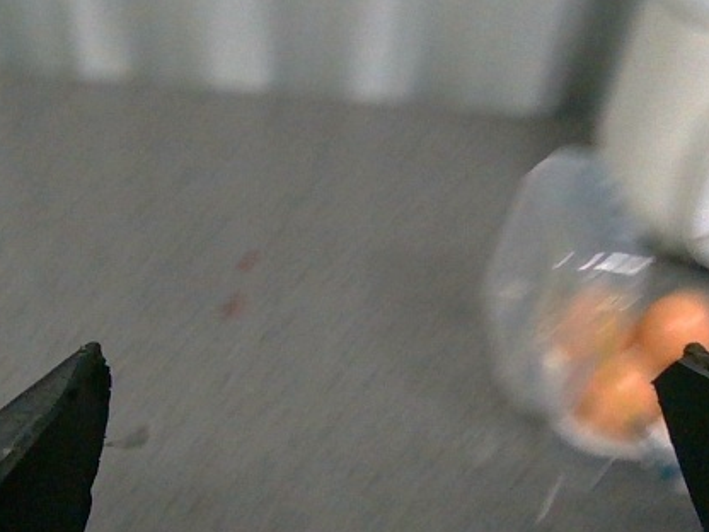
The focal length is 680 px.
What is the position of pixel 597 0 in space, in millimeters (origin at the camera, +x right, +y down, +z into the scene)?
(228, -249, 632)

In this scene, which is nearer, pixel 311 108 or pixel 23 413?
pixel 23 413

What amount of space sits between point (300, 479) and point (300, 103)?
1.465 ft

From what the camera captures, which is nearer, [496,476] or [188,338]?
[496,476]

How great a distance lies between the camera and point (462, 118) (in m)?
0.681

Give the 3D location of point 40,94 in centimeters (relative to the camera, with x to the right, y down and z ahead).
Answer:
(-31.3, -17.0, 65.1)

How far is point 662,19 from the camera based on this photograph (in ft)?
1.463

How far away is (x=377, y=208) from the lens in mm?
520

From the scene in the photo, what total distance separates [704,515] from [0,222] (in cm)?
47.9

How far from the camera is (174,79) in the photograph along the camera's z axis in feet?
2.333

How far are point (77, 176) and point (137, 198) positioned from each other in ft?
0.201

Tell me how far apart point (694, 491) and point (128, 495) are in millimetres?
267

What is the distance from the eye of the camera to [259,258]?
1.500 ft

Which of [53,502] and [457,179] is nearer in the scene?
[53,502]

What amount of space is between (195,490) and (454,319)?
187mm

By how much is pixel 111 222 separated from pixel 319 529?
277 mm

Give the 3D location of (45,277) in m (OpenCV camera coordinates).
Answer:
(-0.196, 0.007, 0.422)

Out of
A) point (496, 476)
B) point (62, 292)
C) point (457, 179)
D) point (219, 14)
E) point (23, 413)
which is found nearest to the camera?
point (23, 413)

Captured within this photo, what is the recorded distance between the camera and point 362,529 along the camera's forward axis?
304 mm

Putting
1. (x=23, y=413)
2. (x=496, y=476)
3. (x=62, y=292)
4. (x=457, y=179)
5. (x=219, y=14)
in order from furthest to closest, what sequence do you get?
(x=219, y=14) → (x=457, y=179) → (x=62, y=292) → (x=496, y=476) → (x=23, y=413)

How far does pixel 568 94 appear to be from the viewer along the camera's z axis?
69.3 centimetres

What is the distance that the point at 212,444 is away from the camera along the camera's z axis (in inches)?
13.11

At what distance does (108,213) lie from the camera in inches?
19.07
